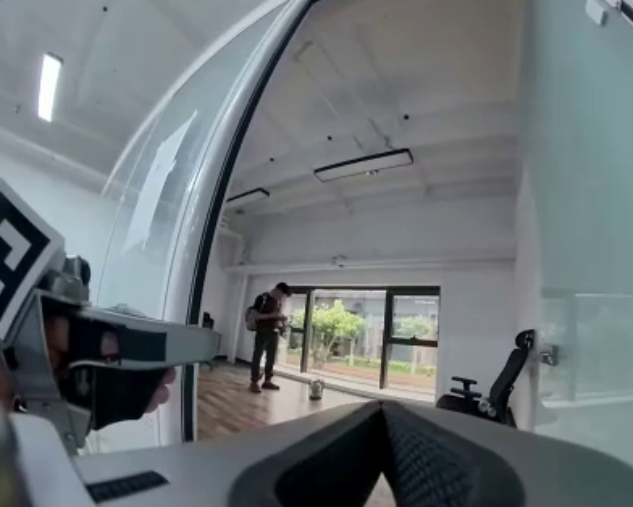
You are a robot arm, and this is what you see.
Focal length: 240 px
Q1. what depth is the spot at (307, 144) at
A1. 137.6in

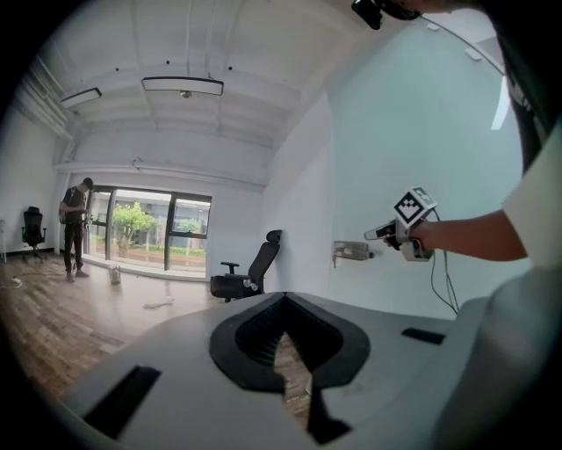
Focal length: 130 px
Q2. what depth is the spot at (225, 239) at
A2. 104.5in

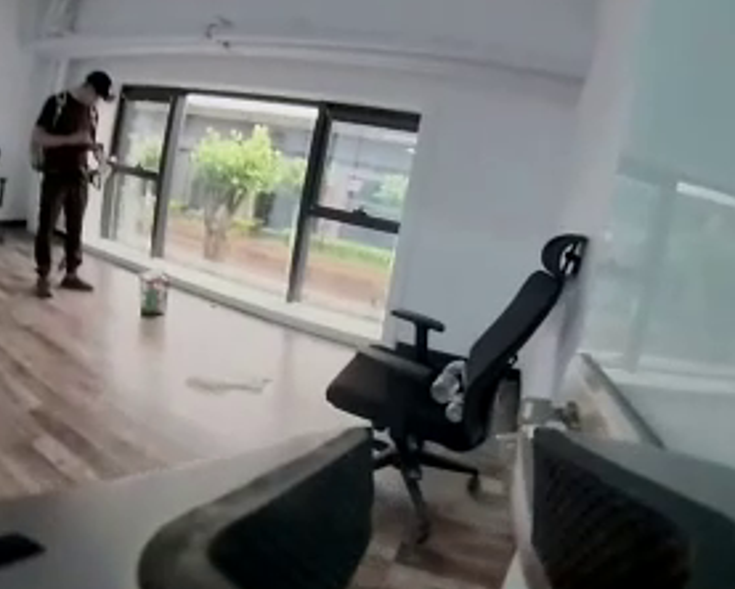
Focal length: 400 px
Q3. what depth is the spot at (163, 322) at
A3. 115.4in

